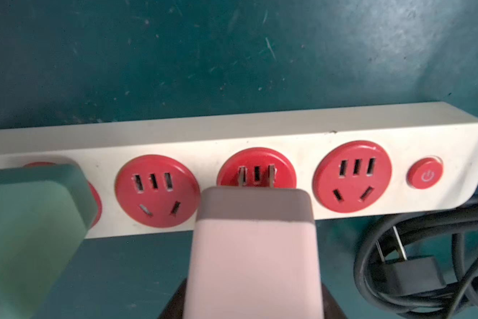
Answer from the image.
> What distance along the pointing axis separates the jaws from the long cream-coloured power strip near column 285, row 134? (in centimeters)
3.4
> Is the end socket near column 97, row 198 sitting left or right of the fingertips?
left
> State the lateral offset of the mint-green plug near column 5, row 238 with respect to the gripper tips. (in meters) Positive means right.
-0.069
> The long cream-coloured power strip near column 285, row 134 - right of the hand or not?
Yes.
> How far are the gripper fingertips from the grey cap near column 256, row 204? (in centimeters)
3.8
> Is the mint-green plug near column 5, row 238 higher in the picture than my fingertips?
Yes.
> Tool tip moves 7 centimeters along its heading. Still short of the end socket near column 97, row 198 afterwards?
No.
